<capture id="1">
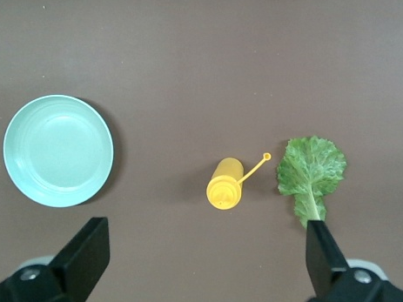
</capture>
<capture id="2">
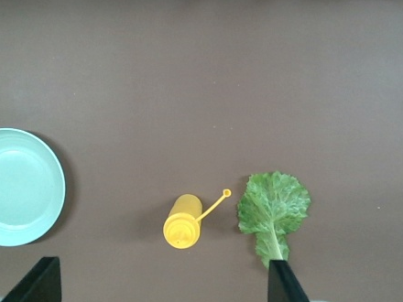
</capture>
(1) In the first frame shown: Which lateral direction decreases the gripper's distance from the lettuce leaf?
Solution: right
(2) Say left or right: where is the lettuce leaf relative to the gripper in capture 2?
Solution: right
